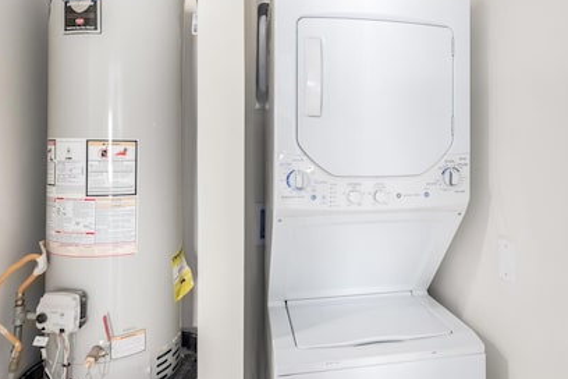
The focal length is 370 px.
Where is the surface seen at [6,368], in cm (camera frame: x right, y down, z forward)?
(-86, 55, 138)

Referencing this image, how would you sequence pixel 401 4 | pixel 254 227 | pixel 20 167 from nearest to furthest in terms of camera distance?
pixel 401 4 < pixel 20 167 < pixel 254 227

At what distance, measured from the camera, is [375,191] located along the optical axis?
4.12 feet

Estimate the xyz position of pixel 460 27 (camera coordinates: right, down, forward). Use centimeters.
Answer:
(64, -59, 122)

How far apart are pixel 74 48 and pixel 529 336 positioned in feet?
5.55

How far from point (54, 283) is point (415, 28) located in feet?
4.67

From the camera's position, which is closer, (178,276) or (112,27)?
(112,27)

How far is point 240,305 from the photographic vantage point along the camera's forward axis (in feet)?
3.26

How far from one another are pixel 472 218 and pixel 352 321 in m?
0.62

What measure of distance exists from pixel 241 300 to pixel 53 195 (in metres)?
0.70

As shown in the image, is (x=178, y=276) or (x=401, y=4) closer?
(x=401, y=4)

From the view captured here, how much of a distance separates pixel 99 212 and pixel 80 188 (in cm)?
9

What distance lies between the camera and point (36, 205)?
151 centimetres

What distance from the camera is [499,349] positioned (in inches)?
51.2

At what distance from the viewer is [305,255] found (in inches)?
56.7

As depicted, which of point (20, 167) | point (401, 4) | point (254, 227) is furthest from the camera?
point (254, 227)

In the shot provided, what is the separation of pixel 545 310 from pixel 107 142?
143 cm

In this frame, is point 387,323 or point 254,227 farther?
point 254,227

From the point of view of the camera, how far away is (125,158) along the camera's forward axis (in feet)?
4.04

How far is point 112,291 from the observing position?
127 cm

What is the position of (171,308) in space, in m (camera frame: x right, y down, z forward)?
(-0.37, 0.40, 1.40)

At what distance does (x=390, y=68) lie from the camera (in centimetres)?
121

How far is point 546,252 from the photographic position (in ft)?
3.53
